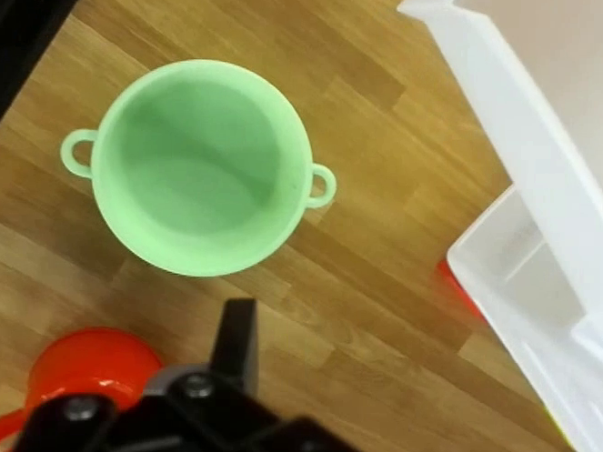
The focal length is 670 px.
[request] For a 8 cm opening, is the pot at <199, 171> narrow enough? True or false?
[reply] false
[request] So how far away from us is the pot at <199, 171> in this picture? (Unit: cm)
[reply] Approximately 52.2 cm.
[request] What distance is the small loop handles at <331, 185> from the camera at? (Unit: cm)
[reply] Around 51.5 cm.
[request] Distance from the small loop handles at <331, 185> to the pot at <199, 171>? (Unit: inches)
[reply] I'd say 4.1 in.
